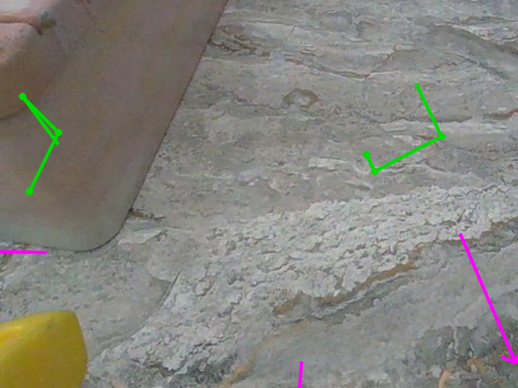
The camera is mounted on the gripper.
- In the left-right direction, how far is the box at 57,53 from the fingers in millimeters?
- 69 millimeters left.
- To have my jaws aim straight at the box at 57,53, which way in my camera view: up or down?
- Up.
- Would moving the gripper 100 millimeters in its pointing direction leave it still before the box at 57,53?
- No.
